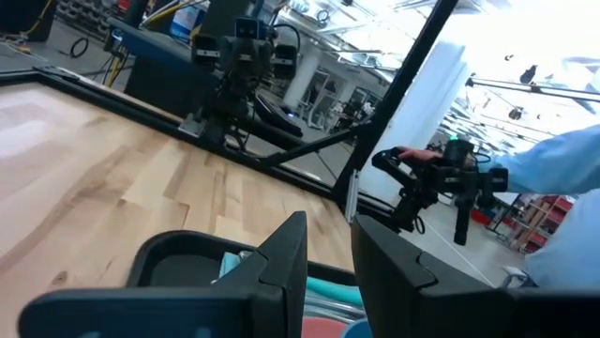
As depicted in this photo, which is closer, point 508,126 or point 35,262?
point 35,262

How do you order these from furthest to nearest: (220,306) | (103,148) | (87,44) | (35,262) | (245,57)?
(87,44) > (245,57) > (103,148) > (35,262) > (220,306)

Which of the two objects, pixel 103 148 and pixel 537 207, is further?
pixel 537 207

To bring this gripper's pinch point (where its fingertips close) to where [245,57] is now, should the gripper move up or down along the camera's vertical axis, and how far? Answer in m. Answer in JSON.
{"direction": "up", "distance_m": 0.228}

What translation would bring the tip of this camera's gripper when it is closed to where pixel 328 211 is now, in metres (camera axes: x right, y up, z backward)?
(0.050, -0.070, -0.595)

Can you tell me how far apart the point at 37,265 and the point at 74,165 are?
0.574ft

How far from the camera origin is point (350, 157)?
2.842ft

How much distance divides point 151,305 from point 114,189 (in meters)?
0.41

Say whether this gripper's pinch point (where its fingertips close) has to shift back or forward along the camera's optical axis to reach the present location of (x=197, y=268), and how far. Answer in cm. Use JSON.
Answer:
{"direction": "forward", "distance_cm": 23.2}

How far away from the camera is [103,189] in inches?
14.69

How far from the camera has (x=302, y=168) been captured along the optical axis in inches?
33.60

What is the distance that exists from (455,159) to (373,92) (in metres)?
4.29

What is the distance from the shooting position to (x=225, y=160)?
0.68 meters

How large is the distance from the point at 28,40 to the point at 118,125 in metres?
3.02

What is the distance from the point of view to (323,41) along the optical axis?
504.0cm

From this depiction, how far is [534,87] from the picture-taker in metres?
4.37

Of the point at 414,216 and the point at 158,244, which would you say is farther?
the point at 414,216

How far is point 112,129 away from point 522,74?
17.870 ft

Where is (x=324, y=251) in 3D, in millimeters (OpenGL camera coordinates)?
(38, -133, -519)

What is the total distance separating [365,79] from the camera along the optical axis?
15.838 ft

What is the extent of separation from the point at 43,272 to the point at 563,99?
585.4 cm

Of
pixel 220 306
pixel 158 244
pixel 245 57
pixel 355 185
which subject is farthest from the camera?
pixel 355 185

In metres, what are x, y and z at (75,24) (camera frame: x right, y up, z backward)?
(-2.556, 1.670, -3.385)

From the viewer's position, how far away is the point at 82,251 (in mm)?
283

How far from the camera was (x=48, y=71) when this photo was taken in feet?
1.98

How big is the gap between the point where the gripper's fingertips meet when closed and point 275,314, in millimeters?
62

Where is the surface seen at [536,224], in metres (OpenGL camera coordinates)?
(3.442, -0.755, -4.415)
